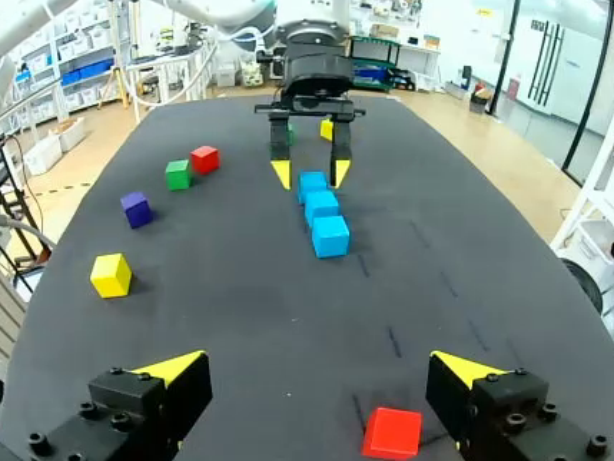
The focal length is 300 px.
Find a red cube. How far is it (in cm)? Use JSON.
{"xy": [392, 433], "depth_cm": 15.9}
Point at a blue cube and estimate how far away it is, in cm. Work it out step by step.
Position in the image: (328, 232)
Opposite edges: (331, 216), (331, 256)
Span in the image = 256 - 216 = 40 px
Actual span ≈ 4.0 cm
Distance = focal length * actual span / span in the image = 300 * 4.0 / 40 = 30.0 cm
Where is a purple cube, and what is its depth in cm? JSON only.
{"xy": [138, 209], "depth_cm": 30.1}
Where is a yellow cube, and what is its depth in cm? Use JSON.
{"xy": [112, 275], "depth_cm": 22.1}
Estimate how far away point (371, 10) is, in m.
3.257
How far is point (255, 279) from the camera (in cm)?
27.6
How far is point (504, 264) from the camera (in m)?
0.325
